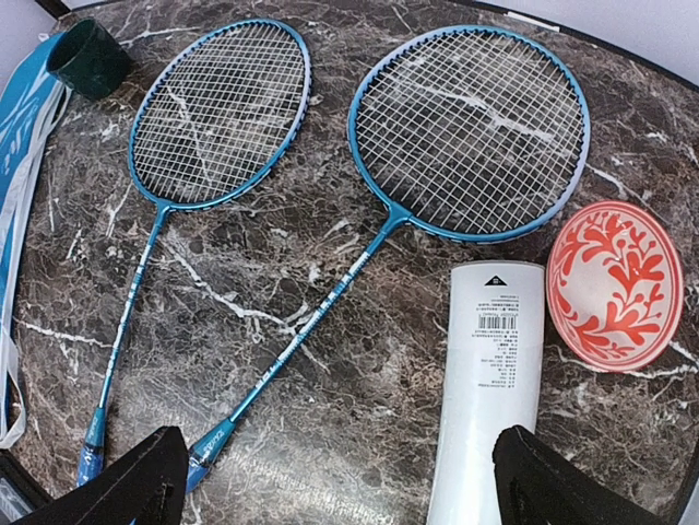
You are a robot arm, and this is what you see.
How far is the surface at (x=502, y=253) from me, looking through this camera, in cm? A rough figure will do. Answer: 27
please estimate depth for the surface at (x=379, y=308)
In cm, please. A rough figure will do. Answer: 28
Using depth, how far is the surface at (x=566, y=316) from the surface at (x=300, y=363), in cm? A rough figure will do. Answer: 20
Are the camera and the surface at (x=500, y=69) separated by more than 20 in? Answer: No
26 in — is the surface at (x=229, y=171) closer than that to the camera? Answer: Yes
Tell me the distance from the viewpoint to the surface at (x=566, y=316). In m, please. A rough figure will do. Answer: 0.23
